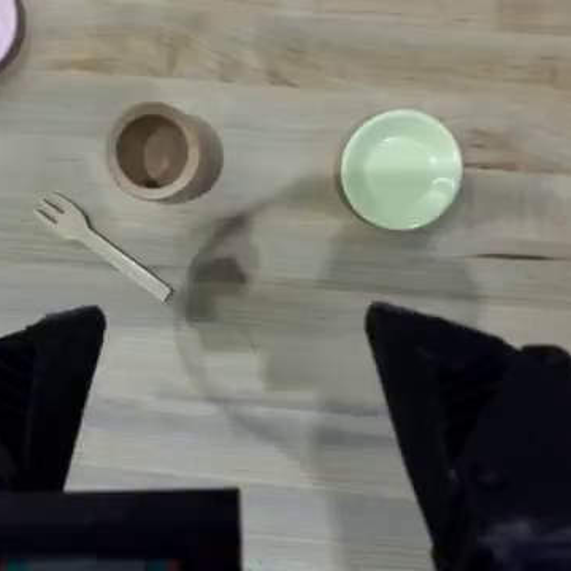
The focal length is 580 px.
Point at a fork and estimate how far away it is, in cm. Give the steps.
Position in the image: (59, 213)
Edge pixels: (41, 201), (168, 296)
Size in the image = √((168 − 41)² + (296 − 201)²) = 159 px
True size ≈ 11.4 cm
Depth = focal length × true size ÷ size in the image = 580 × 11.4 ÷ 159 = 41.6 cm
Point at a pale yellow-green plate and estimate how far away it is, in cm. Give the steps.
Position in the image: (402, 164)
Edge pixels: (341, 169), (462, 169)
Size in the image = 462 − 341 = 121 px
True size ≈ 7.9 cm
Depth = focal length × true size ÷ size in the image = 580 × 7.9 ÷ 121 = 37.9 cm
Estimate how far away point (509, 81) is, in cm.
39.1
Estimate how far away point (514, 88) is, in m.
0.391
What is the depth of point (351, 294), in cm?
40.8
